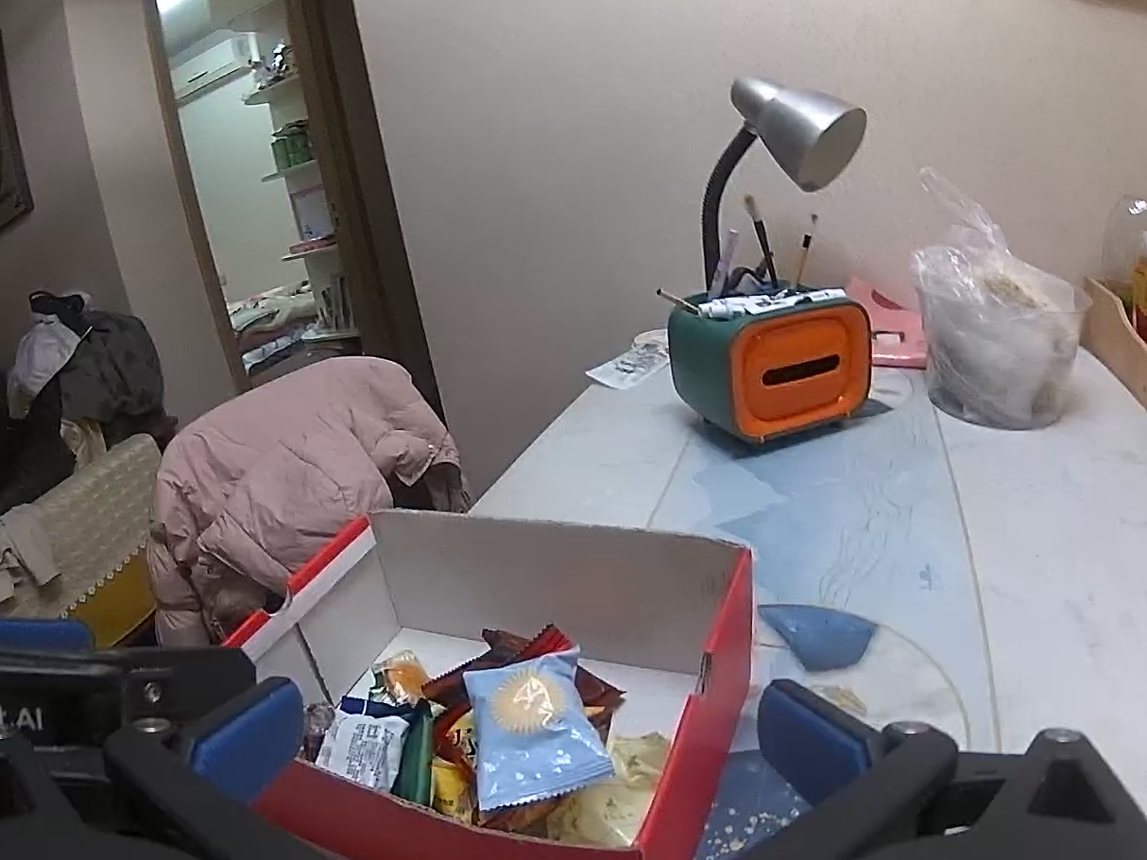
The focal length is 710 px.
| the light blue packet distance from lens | 306 mm |
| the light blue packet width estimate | 52 mm |
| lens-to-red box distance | 446 mm |
